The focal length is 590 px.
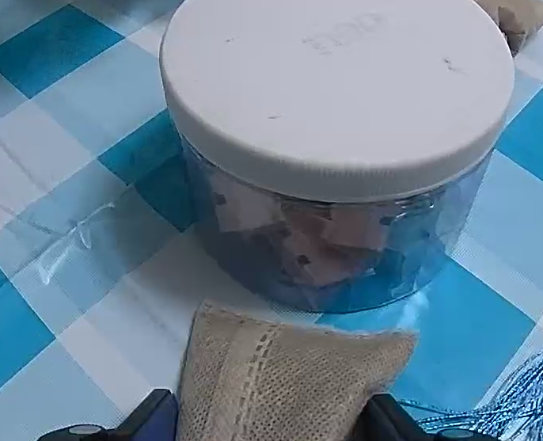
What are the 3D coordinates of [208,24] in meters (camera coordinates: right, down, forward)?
(-0.017, -0.055, 0.157)

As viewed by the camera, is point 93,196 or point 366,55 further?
point 93,196

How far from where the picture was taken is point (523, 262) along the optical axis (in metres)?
0.191

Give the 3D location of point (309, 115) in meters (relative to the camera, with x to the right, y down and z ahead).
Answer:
(0.009, -0.024, 0.135)

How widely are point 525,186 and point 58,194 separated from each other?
17.7 cm

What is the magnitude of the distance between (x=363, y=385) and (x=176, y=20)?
111 mm

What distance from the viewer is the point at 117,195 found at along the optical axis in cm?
21.0

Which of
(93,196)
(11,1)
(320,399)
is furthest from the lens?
(11,1)

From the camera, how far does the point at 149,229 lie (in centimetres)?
20.1

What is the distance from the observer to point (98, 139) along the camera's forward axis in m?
0.228

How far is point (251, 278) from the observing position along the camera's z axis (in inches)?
7.04

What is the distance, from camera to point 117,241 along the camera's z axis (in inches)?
7.81

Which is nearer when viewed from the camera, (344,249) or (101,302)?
(344,249)

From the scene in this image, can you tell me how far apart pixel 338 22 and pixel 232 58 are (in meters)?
0.032

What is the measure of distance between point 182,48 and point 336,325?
94 millimetres

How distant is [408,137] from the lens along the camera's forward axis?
13.1cm

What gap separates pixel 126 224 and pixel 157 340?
4.7 cm

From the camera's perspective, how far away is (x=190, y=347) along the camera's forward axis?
156mm

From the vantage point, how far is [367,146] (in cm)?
13.0

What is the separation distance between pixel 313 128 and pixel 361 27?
0.138 ft

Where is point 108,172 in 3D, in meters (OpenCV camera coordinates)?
(-0.062, -0.019, 0.217)

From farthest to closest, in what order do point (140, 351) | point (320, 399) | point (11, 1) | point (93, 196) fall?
point (11, 1) > point (93, 196) > point (140, 351) > point (320, 399)

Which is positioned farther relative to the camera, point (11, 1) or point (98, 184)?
point (11, 1)
